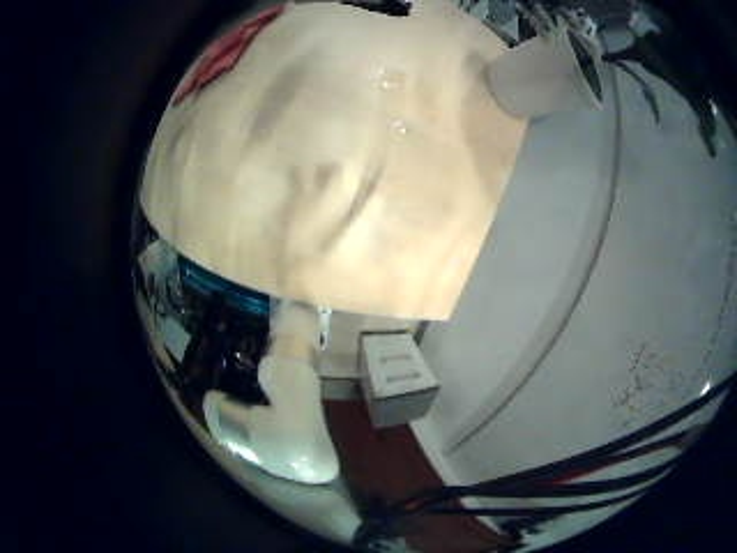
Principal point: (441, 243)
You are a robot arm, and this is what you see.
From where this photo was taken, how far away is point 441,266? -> 374 millimeters.
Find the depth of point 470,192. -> 357 millimeters.
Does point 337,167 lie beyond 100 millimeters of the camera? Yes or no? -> Yes.
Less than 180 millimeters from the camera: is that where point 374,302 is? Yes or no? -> No.
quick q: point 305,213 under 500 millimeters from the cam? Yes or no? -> Yes.
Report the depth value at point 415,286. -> 358 millimeters.
